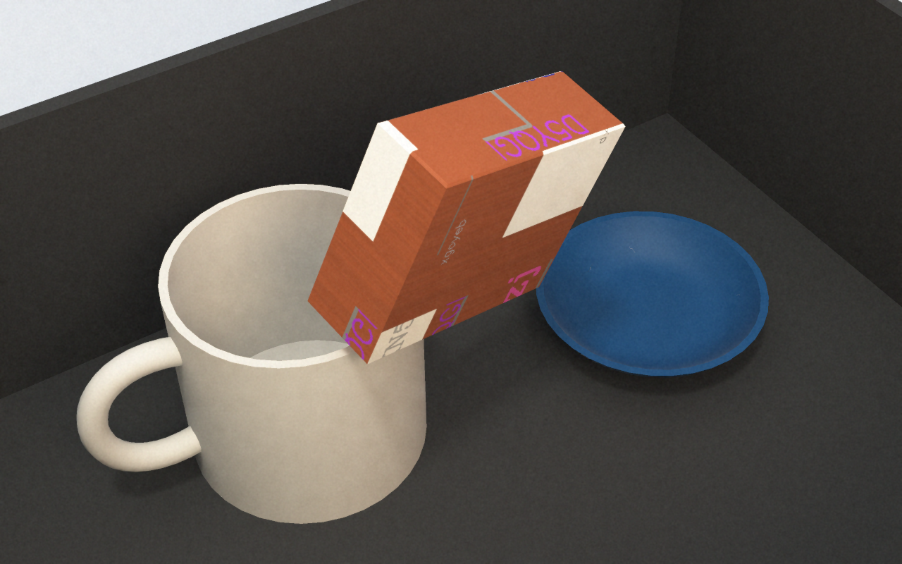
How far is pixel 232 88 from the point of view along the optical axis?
0.493 metres

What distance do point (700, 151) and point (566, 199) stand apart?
20.7 centimetres

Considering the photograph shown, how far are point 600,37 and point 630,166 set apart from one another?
6.2cm

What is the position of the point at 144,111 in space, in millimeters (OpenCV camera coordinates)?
(-106, -59, 478)

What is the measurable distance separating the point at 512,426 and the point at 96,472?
0.151m

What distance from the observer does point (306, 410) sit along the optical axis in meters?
0.439

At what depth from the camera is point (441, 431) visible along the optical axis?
510 millimetres

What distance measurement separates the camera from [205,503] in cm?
48.8

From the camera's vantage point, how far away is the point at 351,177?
0.554 m

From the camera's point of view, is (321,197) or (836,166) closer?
(321,197)

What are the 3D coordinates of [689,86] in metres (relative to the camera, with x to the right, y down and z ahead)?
(0.107, -0.087, 0.619)

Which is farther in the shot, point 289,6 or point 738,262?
point 289,6

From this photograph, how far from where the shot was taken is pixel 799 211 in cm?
58.6

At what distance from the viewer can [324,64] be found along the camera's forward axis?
51.0 centimetres

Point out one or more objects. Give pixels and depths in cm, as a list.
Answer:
- bowl [653, 294]: 55.3 cm
- mug [261, 410]: 43.9 cm

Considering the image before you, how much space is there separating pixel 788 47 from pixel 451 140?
8.67 inches

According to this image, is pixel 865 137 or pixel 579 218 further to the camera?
pixel 579 218

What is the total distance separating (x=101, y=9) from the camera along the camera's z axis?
2.335 ft
